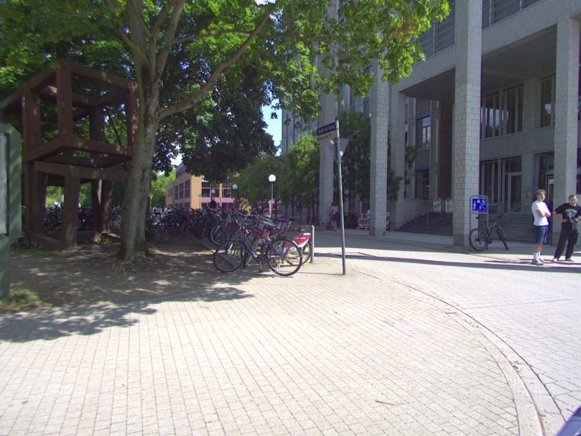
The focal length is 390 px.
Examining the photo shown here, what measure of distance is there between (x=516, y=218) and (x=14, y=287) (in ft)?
70.3

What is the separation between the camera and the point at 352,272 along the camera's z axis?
7.87 metres

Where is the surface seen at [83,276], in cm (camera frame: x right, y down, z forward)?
(-355, 97, 660)

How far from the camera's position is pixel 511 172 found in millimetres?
24876

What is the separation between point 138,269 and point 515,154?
24275 mm

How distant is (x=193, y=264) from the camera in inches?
319

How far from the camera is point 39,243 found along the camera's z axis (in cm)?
1029

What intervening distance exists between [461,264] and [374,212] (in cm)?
934

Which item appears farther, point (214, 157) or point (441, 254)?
point (214, 157)

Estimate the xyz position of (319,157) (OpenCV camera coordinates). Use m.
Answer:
(1.80, -3.64, 24.21)

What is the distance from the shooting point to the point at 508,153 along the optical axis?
24533mm

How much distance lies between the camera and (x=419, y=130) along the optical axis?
31218mm

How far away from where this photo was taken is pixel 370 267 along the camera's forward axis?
8666 mm

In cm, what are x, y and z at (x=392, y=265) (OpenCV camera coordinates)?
(236, 105, 912)

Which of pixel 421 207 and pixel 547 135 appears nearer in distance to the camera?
pixel 547 135

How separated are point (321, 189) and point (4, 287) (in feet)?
66.3

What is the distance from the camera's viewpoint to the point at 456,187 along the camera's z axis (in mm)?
14357

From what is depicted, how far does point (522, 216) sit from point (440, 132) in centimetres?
1262

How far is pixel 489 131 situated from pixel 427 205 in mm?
6229

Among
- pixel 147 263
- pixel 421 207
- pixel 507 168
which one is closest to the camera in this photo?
pixel 147 263

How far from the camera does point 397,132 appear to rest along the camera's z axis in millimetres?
25977

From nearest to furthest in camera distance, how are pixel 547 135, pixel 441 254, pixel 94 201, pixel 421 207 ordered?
pixel 441 254 → pixel 94 201 → pixel 547 135 → pixel 421 207

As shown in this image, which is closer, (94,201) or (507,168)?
(94,201)
